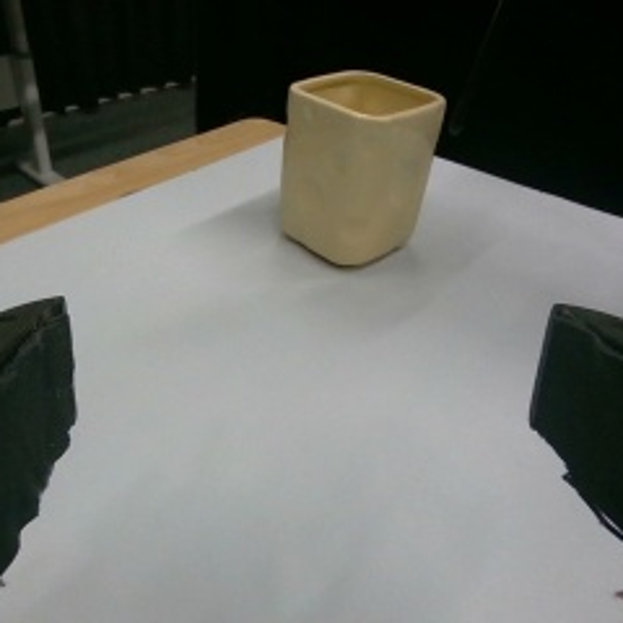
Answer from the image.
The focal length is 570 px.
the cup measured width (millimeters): 97
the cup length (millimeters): 139
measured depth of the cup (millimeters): 333
